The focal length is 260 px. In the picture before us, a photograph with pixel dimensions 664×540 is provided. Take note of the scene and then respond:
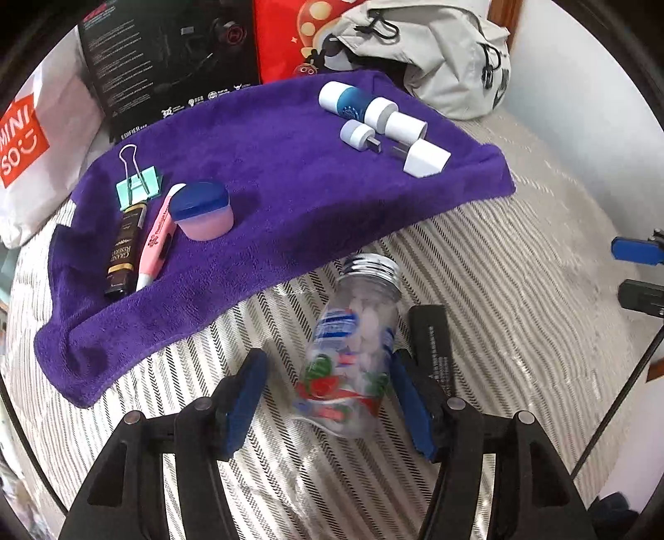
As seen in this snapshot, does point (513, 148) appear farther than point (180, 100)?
Yes

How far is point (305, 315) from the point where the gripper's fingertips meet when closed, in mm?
24

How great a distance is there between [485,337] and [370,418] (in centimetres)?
9.1

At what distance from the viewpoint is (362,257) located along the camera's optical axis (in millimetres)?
121

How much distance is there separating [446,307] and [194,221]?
0.508 feet

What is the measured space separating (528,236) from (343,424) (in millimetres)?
214

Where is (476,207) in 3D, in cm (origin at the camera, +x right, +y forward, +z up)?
(12.2, 17.6, 6.6)

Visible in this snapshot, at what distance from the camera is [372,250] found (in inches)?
6.04

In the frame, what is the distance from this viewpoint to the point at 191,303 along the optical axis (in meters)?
0.111

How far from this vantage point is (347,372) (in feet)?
0.303

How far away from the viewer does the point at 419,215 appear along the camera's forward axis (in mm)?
156

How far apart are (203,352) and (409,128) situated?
226 millimetres

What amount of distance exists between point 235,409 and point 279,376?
4.8 centimetres

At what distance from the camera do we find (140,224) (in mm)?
148

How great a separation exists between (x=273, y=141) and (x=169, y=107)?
0.184 meters

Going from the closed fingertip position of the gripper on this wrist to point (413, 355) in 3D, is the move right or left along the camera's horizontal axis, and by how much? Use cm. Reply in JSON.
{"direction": "right", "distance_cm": 4.4}

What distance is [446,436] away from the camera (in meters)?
0.063

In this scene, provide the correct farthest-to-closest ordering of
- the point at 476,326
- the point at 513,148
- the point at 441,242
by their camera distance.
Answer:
1. the point at 513,148
2. the point at 441,242
3. the point at 476,326

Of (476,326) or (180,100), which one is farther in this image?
(180,100)

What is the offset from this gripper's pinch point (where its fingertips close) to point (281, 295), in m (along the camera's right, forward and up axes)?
(-0.026, 0.009, 0.030)

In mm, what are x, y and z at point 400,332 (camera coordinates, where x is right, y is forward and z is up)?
(39, 132, -24)

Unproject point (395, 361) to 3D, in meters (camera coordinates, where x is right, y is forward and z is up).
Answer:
(0.030, 0.107, -0.032)

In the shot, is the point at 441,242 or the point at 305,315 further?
the point at 441,242

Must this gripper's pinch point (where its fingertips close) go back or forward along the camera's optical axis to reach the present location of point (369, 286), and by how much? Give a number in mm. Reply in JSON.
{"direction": "back", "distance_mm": 18}

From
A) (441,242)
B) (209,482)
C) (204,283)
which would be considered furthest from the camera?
(441,242)

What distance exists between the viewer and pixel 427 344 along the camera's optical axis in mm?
119

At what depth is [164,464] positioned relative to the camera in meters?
0.093
